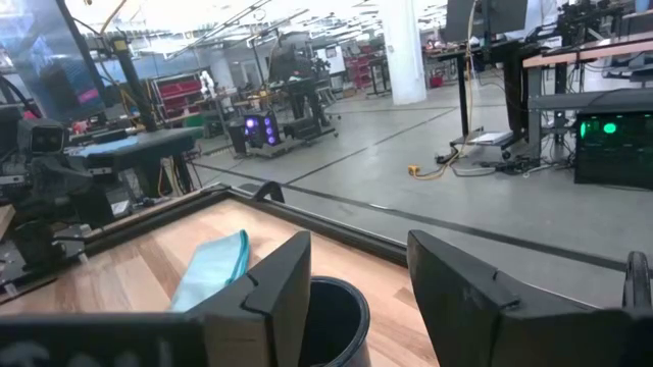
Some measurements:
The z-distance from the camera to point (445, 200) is 100.2 in.
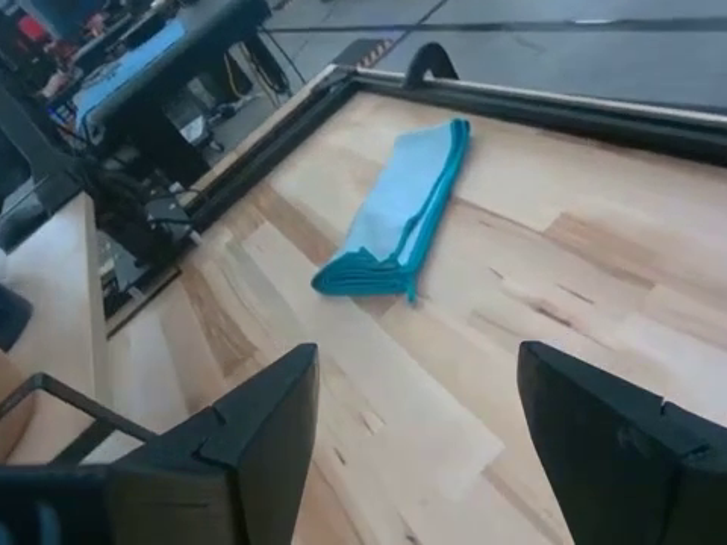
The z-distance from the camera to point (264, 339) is 17.9 in.
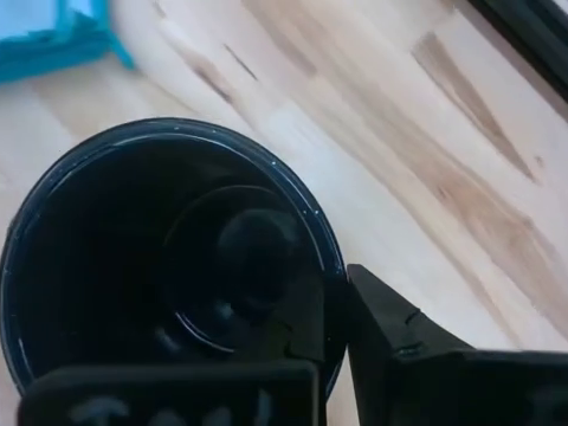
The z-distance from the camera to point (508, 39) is 8.9 in.
